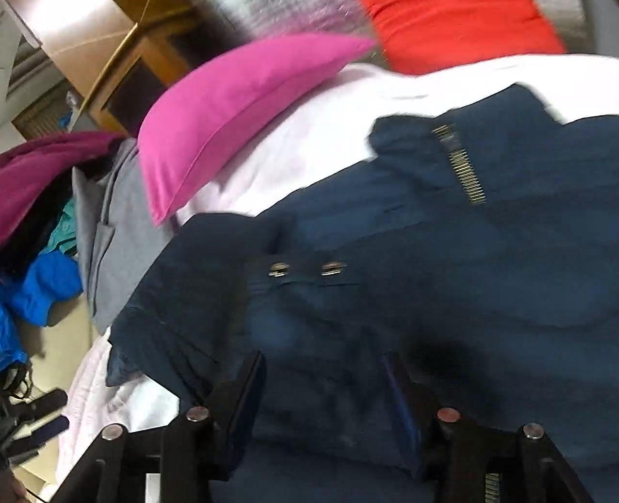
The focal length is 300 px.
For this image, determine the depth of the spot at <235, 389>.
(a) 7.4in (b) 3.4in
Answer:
b
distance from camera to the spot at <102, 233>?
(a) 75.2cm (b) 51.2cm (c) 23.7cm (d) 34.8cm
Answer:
b
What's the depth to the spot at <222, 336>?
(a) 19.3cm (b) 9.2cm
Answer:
a
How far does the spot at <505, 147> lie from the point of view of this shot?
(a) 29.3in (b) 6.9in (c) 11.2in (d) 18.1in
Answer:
b
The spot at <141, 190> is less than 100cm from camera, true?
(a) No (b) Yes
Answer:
b
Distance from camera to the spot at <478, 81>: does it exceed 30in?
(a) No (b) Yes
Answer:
a
